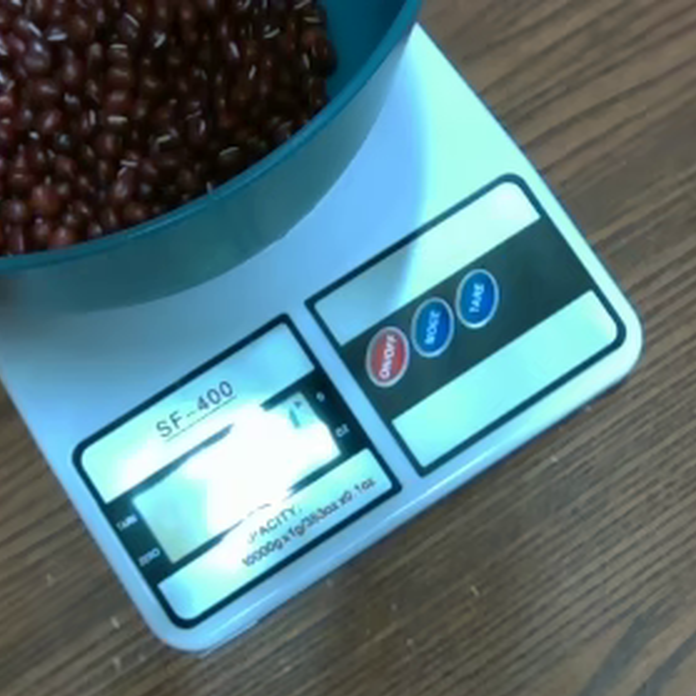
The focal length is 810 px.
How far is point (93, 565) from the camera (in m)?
0.23
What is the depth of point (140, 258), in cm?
14.4
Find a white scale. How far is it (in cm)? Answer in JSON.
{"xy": [263, 410], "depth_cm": 21.2}
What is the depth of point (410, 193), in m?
0.22
